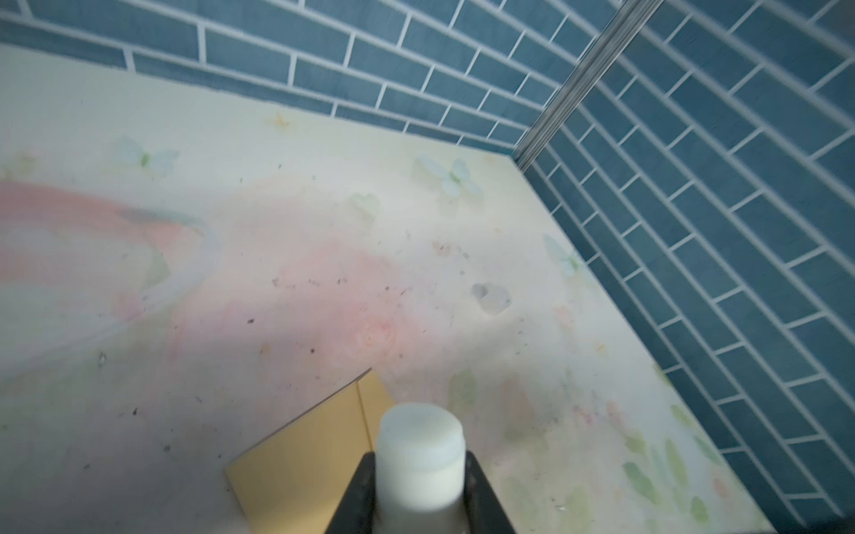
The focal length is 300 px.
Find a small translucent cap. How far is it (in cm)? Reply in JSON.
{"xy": [420, 440], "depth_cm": 7.0}
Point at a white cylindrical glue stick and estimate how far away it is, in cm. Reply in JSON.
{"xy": [420, 470], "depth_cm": 6.7}
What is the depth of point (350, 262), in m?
0.295
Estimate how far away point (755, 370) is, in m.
0.422
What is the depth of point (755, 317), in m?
0.417
